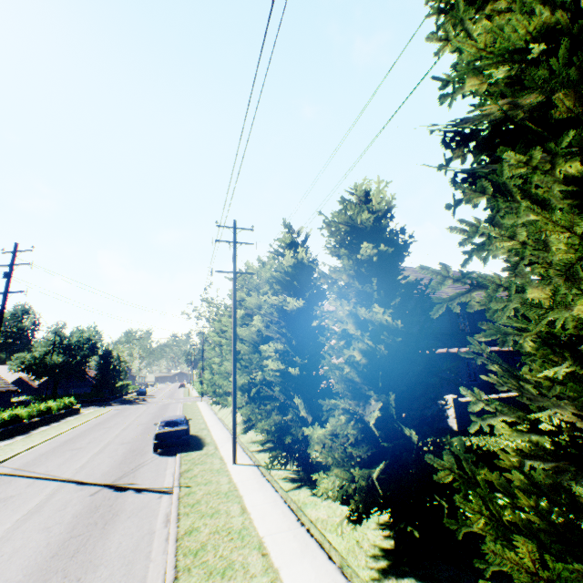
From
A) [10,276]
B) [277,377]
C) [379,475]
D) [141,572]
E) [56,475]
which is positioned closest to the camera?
[379,475]

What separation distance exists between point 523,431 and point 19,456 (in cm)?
2368

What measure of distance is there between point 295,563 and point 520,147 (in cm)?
824

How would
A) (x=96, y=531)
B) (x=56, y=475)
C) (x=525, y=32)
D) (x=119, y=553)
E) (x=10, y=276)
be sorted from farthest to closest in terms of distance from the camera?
(x=10, y=276) → (x=56, y=475) → (x=96, y=531) → (x=119, y=553) → (x=525, y=32)

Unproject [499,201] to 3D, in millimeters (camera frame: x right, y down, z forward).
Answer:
(2360, -1017, 3305)

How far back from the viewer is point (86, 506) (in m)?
9.52

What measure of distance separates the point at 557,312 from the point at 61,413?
138 feet

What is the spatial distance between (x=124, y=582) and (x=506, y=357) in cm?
2528

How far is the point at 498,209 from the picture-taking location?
3385 mm

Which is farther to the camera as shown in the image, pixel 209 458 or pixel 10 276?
pixel 10 276

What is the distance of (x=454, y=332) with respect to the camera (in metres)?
20.8

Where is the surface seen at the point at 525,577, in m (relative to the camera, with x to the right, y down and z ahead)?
(1.60, 1.97, 2.00)

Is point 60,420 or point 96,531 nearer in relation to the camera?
point 96,531

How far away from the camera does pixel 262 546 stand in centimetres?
673

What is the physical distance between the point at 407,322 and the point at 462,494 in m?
4.35

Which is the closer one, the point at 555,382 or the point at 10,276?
the point at 555,382

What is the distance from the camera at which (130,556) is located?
6801mm

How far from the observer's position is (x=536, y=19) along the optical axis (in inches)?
113

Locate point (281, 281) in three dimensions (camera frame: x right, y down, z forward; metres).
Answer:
(-0.43, -0.43, 13.20)

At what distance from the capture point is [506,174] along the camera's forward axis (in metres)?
2.91

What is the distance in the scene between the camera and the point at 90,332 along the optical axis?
52594mm

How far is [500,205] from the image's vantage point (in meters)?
3.35

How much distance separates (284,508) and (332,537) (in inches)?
73.7
